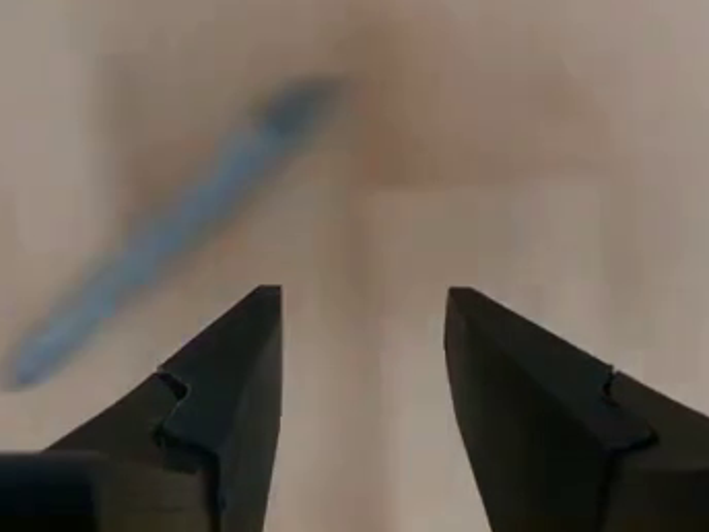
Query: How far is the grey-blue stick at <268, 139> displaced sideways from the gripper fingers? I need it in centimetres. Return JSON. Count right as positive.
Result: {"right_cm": -1.8}
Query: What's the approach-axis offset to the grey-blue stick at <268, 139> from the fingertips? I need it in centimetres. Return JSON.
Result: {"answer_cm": 2.2}
